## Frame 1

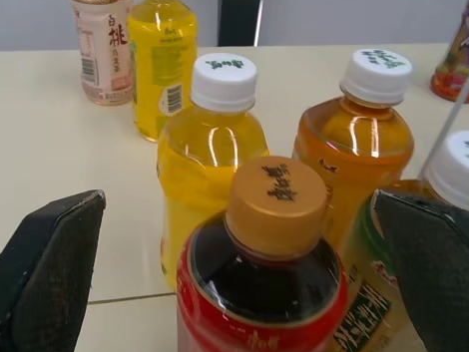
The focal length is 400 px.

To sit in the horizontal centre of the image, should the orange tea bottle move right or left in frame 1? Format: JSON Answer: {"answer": "left"}
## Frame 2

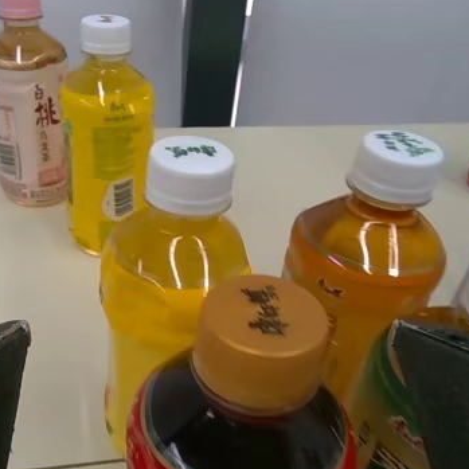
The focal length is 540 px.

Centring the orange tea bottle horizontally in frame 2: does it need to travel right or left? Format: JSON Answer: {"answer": "left"}
